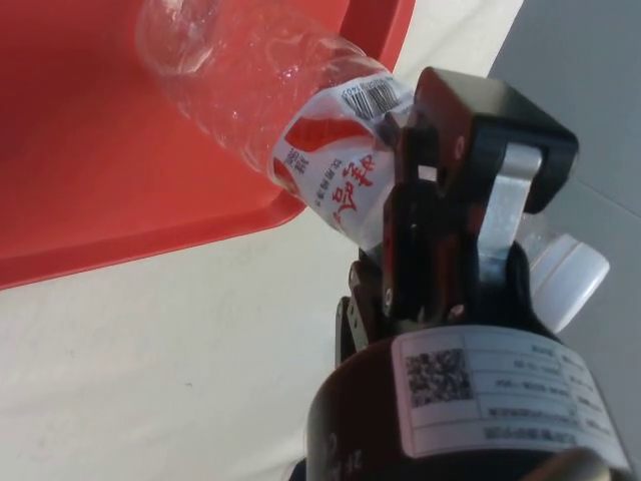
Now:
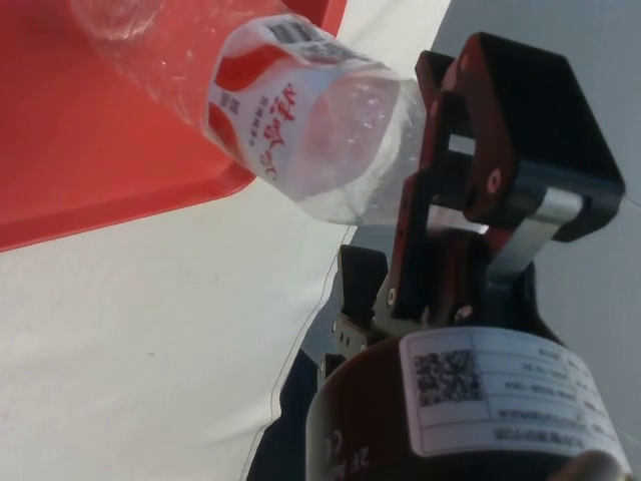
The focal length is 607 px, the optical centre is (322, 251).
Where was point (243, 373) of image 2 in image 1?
[279, 406]
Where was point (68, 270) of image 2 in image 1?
[114, 297]
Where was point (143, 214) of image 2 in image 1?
[192, 244]
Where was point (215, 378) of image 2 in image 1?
[251, 410]
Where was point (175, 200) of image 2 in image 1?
[224, 230]
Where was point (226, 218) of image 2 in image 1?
[272, 249]
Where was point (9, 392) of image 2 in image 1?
[47, 419]
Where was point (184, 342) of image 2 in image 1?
[223, 373]
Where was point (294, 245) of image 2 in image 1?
[338, 277]
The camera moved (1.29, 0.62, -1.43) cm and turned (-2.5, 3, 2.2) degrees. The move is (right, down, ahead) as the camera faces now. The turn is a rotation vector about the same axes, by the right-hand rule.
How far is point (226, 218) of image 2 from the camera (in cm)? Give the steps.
Same point in image 1: (272, 249)
Lens distortion: small
With the camera's turn undone = (272, 249) rotated by (2.5, -3, -2.2) degrees = (239, 225)
Disparity in x = 239 - 226 = 13 px
Pixels from centre = 239 - 322 = -83 px
Depth = (focal length × move right - pixels from centre × move ahead) / disparity = (607 × 1.29 - (-83) × (-1.43)) / 13 = (783.03 - 118.69) / 13 = 664.34 / 13 = 51.1 cm
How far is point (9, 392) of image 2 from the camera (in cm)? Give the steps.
Same point in image 1: (47, 419)
Lens distortion: small
With the camera's turn undone = (47, 419) rotated by (2.5, -3, -2.2) degrees = (18, 406)
Disparity in y = 406 - 392 = 14 px
Pixels from centre = 406 - 251 = 155 px
Depth = (focal length × move down - pixels from centre × move ahead) / disparity = (607 × 0.62 - 155 × (-1.43)) / 14 = (376.34 - (-221.65)) / 14 = 597.99 / 14 = 42.7 cm
